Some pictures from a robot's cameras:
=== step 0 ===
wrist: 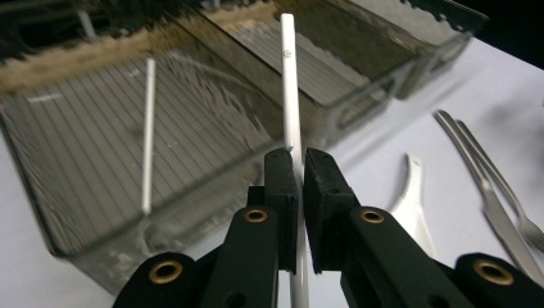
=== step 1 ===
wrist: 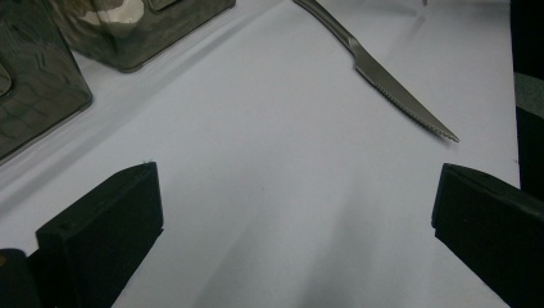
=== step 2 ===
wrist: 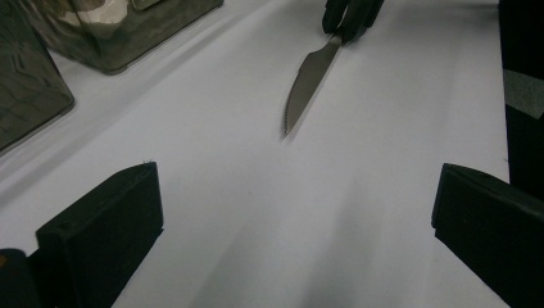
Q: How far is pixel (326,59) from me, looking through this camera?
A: 0.235m
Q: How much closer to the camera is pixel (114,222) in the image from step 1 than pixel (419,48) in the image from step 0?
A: 0.239m
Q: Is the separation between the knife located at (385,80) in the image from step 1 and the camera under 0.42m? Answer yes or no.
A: yes
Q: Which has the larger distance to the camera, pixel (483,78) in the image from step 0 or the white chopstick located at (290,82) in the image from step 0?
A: pixel (483,78) in the image from step 0
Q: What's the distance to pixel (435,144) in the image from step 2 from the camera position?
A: 0.187m
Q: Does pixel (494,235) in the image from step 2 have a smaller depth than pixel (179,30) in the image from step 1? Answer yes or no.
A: yes
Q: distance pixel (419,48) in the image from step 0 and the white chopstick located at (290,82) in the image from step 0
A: 0.251m
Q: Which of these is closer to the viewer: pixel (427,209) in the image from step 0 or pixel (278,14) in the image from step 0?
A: pixel (427,209) in the image from step 0
